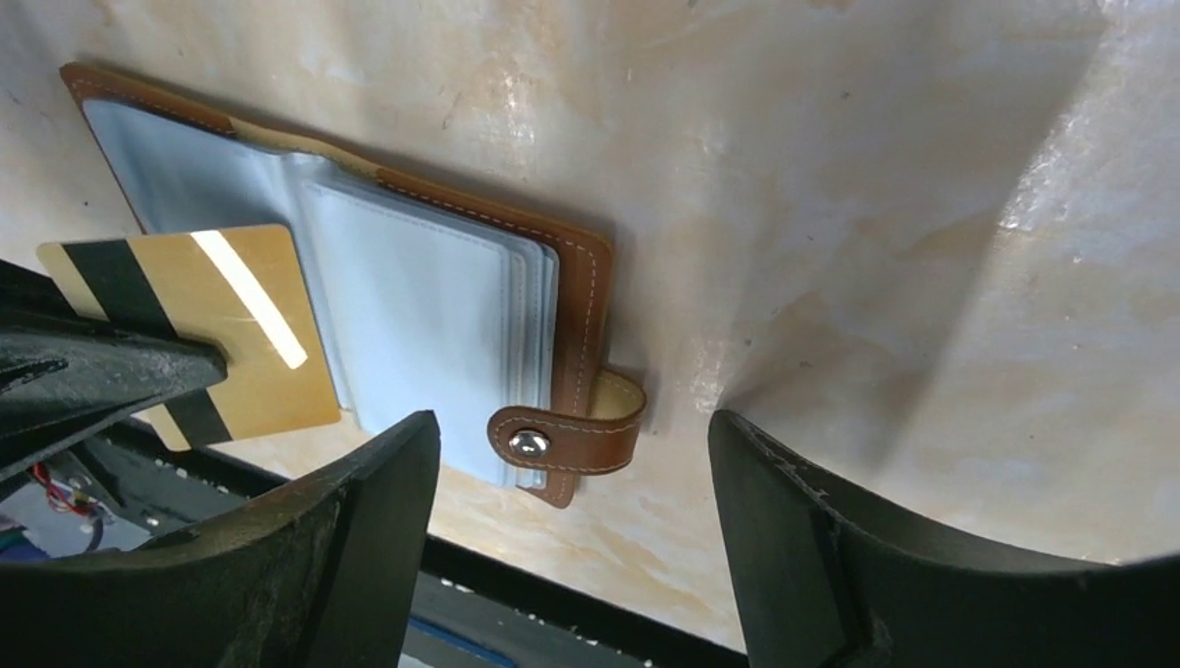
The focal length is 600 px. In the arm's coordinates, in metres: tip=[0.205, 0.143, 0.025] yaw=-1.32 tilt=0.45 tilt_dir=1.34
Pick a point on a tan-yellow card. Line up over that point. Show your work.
Tan-yellow card: at (202, 285)
Spot straight below the gripper: (574, 421)
Error right in the image ≈ -0.102 m
Error up in the image ≈ 0.020 m
Image right, in the arm's axes = (cos(yaw), sin(yaw)) = (cos(-1.32), sin(-1.32)) = (0.248, -0.969)
Image up, in the arm's axes = (-sin(yaw), cos(yaw)) = (0.969, 0.248)
Move = error right * image right + error up * image up = -0.102 * (0.248, -0.969) + 0.020 * (0.969, 0.248) = (-0.006, 0.104) m
Target = tip + move = (0.205, 0.143) + (-0.006, 0.104) = (0.199, 0.247) m
Distance to move = sqrt((-0.006)^2 + 0.104^2) = 0.104 m
Lined up to begin with (within 0.02 m)? 0.104 >= 0.02, so no
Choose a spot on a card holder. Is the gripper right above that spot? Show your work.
Card holder: at (567, 439)
Spot straight below the gripper: (574, 421)
Error right in the image ≈ 0.001 m
Error up in the image ≈ 0.002 m
Image right, in the arm's axes = (cos(yaw), sin(yaw)) = (cos(-1.32), sin(-1.32)) = (0.248, -0.969)
Image up, in the arm's axes = (-sin(yaw), cos(yaw)) = (0.969, 0.248)
Move = error right * image right + error up * image up = 0.001 * (0.248, -0.969) + 0.002 * (0.969, 0.248) = (0.002, 0.000) m
Target = tip + move = (0.205, 0.143) + (0.002, 0.000) = (0.207, 0.143) m
Distance to move = sqrt(0.002^2 + 0.000^2) = 0.002 m
Lined up (within 0.02 m)? 0.002 < 0.02, so yes
